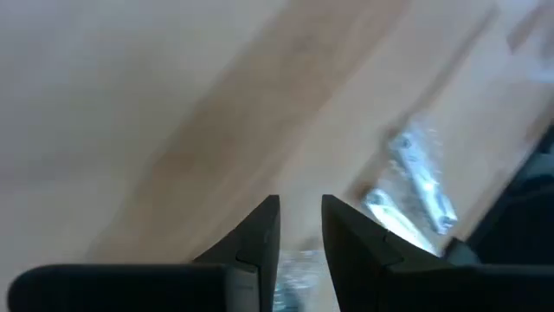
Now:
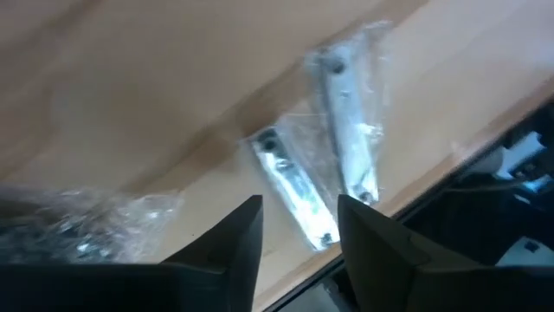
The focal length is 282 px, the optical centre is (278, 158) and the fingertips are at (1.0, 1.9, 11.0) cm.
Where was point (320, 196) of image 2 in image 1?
[414, 228]
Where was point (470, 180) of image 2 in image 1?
[530, 183]
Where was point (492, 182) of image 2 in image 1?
[551, 180]
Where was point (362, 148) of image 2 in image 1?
[432, 187]
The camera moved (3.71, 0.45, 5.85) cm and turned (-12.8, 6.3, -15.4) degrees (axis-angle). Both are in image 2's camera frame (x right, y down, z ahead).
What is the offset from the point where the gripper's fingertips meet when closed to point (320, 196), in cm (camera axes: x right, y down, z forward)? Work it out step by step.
Match in image 1: (414, 228)
Lens distortion: small
Corrected for the turn = (414, 228) rotated by (12.8, -6.3, 15.4) degrees = (360, 189)
Disparity in x = 360 - 320 = 40 px
Pixels from centre = 360 - 278 = 82 px
Depth = (focal length × move right - pixels from centre × move ahead) / disparity = (282 × 3.71 - 82 × 5.85) / 40 = (1046.22 - 479.7) / 40 = 566.52 / 40 = 14.2 cm
Right of the camera = (x - centre x) × depth / focal length = (320 - 278) × 14.2 / 282 = 2.1 cm
Down from the camera = (y - centre y) × depth / focal length = (196 - 158) × 14.2 / 282 = 1.9 cm
From the fingertips = (right, down, depth) - fingertips = (2.1, 1.9, 14.2) - (1.0, 1.9, 11.0) = (1.1, 0.0, 3.2) cm
Between the fingers? no
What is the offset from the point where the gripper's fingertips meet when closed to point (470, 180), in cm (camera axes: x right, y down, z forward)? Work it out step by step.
Match in image 1: (530, 183)
Lens distortion: small
Corrected for the turn = (530, 183) rotated by (12.8, -6.3, 15.4) degrees = (470, 177)
Disparity in y = 177 - 180 = -3 px, too small to triangulate
Estimated depth ≈ 21.4 cm
Right of the camera ≈ 14.8 cm
Down from the camera ≈ 1.7 cm
From the fingertips = (right, down, depth) - fingertips = (14.8, 1.7, 21.4) - (1.0, 1.9, 11.0) = (13.8, -0.2, 10.4) cm
Between the fingers? no
